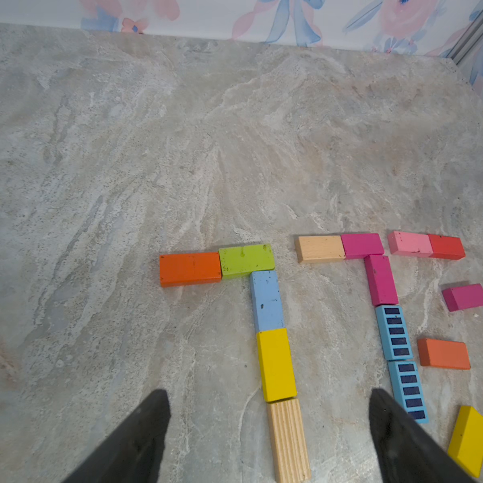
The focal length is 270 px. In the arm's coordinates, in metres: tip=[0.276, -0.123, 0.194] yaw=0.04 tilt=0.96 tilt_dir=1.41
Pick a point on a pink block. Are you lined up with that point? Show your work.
Pink block: at (376, 262)
Where the gripper would land if lowered vertically: (218, 394)
Gap right in the image ≈ 0.190 m
Gap up in the image ≈ 0.140 m
Image right, in the arm's axes = (cos(yaw), sin(yaw)) = (cos(0.04), sin(0.04)) = (0.999, 0.040)
Image up, in the arm's axes = (-sin(yaw), cos(yaw)) = (-0.040, 0.999)
Move = gap right · image right + gap up · image up = 0.190 · (0.999, 0.040) + 0.140 · (-0.040, 0.999) = (0.184, 0.147) m
Target = tip + move = (0.276, -0.123) + (0.184, 0.147) = (0.460, 0.024) m
Distance to move = √(0.184² + 0.147²) = 0.236 m
Lined up (within 0.02 m)? 0.236 ≥ 0.02, so no
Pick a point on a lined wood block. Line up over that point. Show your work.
Lined wood block: at (285, 418)
Where the gripper would land if lowered vertically: (218, 394)
Gap right in the image ≈ 0.061 m
Gap up in the image ≈ -0.018 m
Image right, in the arm's axes = (cos(yaw), sin(yaw)) = (cos(0.04), sin(0.04)) = (0.999, 0.040)
Image up, in the arm's axes = (-sin(yaw), cos(yaw)) = (-0.040, 0.999)
Move = gap right · image right + gap up · image up = 0.061 · (0.999, 0.040) + (-0.018) · (-0.040, 0.999) = (0.062, -0.016) m
Target = tip + move = (0.276, -0.123) + (0.062, -0.016) = (0.338, -0.139) m
Distance to move = √(0.062² + (-0.016)²) = 0.064 m
Already lined up (within 0.02 m)? 0.064 ≥ 0.02, so no
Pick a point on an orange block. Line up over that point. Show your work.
Orange block: at (186, 269)
Where the gripper would land if lowered vertically: (218, 394)
Gap right in the image ≈ -0.043 m
Gap up in the image ≈ 0.109 m
Image right, in the arm's axes = (cos(yaw), sin(yaw)) = (cos(0.04), sin(0.04)) = (0.999, 0.040)
Image up, in the arm's axes = (-sin(yaw), cos(yaw)) = (-0.040, 0.999)
Move = gap right · image right + gap up · image up = -0.043 · (0.999, 0.040) + 0.109 · (-0.040, 0.999) = (-0.047, 0.107) m
Target = tip + move = (0.276, -0.123) + (-0.047, 0.107) = (0.229, -0.016) m
Distance to move = √((-0.047)² + 0.107²) = 0.117 m
Already lined up (within 0.02 m)? 0.117 ≥ 0.02, so no
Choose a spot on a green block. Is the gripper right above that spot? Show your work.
Green block: at (242, 260)
Where the gripper would land if lowered vertically: (218, 394)
Gap right in the image ≈ 0.015 m
Gap up in the image ≈ 0.124 m
Image right, in the arm's axes = (cos(yaw), sin(yaw)) = (cos(0.04), sin(0.04)) = (0.999, 0.040)
Image up, in the arm's axes = (-sin(yaw), cos(yaw)) = (-0.040, 0.999)
Move = gap right · image right + gap up · image up = 0.015 · (0.999, 0.040) + 0.124 · (-0.040, 0.999) = (0.010, 0.124) m
Target = tip + move = (0.276, -0.123) + (0.010, 0.124) = (0.286, 0.001) m
Distance to move = √(0.010² + 0.124²) = 0.124 m
Lined up (within 0.02 m)? 0.124 ≥ 0.02, so no
